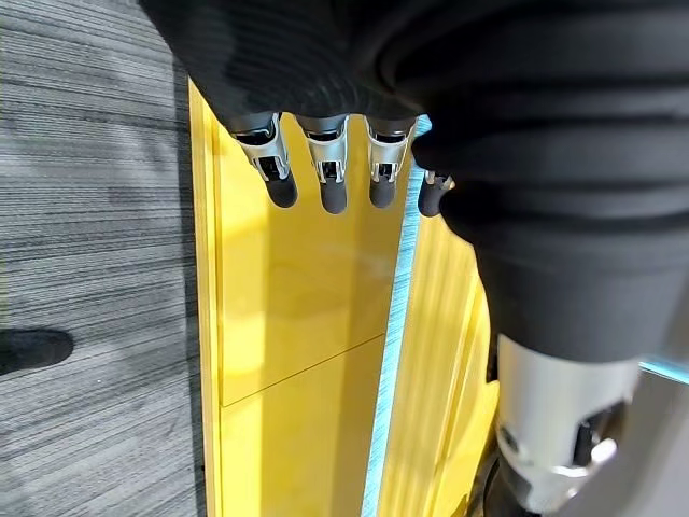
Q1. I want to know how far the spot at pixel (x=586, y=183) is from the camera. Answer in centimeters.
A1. About 4.6 centimeters.

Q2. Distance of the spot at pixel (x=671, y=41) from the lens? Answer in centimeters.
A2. Depth: 3.7 centimeters.

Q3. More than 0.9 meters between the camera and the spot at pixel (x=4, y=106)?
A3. No.

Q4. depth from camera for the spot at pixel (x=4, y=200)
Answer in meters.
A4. Roughly 0.437 meters from the viewpoint.

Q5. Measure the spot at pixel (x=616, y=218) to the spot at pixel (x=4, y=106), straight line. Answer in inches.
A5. My estimate is 25.0 inches.

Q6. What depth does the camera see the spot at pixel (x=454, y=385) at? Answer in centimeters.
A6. Approximately 23.3 centimeters.

